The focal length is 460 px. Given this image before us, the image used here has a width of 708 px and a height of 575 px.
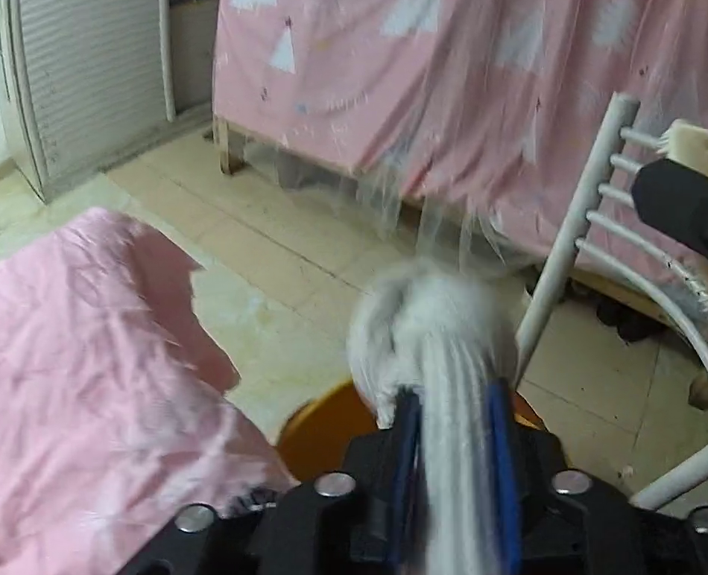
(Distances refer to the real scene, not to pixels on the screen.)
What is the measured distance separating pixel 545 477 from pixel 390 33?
1307 mm

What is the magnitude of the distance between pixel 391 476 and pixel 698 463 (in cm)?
40.6

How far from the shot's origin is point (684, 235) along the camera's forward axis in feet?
0.275

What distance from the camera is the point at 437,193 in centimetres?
121.3

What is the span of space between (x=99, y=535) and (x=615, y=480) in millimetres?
1134

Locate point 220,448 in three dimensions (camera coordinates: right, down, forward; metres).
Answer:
(-0.066, 0.075, 0.203)

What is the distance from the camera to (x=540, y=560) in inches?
2.44

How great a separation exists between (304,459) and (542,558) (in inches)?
12.03

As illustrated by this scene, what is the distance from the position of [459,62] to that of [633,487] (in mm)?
1196

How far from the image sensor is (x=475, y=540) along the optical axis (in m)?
0.082

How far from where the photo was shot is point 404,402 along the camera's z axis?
0.368ft

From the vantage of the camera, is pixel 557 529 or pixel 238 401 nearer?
pixel 557 529

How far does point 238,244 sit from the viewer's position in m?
1.515

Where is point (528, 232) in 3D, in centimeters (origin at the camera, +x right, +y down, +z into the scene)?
(44.3, -14.2, 110.3)

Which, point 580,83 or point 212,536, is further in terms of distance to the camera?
point 580,83

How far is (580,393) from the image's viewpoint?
111.6cm

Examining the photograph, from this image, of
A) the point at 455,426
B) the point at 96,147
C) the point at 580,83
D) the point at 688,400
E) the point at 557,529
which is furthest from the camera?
the point at 96,147

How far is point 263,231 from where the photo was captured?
1.571 metres

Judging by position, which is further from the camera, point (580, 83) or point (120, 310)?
point (580, 83)

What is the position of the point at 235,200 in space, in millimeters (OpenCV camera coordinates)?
(-465, -326, 1703)

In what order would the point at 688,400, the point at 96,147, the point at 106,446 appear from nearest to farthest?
the point at 106,446 → the point at 688,400 → the point at 96,147

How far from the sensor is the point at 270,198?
171.6cm

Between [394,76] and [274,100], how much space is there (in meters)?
0.460
